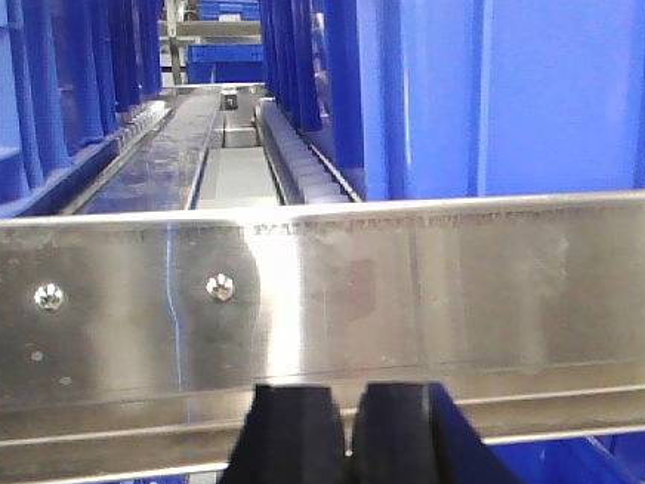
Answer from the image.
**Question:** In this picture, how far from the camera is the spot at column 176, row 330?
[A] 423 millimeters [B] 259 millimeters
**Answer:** B

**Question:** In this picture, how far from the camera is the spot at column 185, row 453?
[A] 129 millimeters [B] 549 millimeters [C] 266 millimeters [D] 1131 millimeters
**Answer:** C

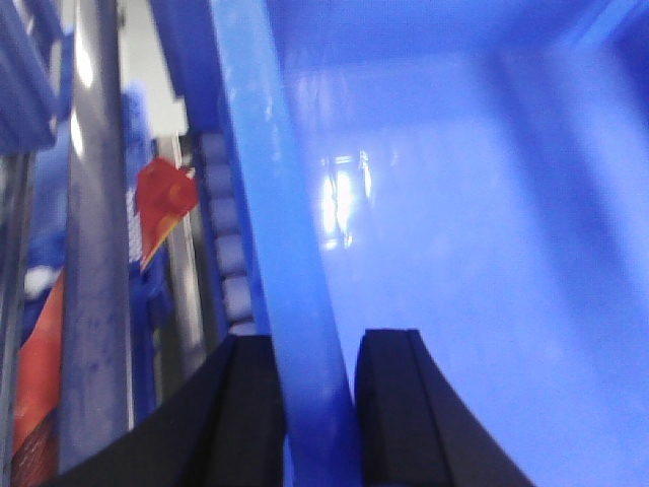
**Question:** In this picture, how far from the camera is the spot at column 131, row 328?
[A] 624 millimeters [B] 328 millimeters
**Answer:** B

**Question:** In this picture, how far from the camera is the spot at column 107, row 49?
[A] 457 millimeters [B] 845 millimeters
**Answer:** A

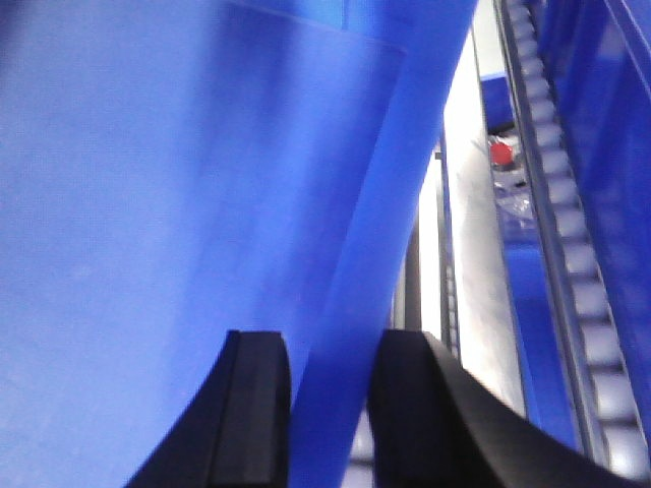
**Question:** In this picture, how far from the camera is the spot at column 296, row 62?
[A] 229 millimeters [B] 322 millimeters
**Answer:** B

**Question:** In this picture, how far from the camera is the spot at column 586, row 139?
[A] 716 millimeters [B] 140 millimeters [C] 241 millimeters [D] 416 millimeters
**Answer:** D

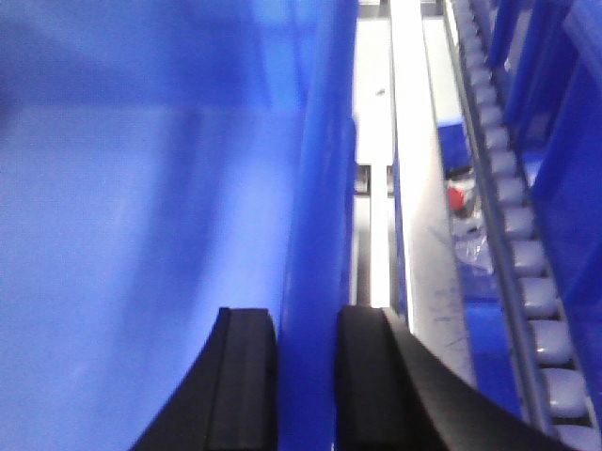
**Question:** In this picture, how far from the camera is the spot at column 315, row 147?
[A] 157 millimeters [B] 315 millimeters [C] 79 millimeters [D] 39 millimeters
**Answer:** A

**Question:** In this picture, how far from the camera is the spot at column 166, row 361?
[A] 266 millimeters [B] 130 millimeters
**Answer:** A

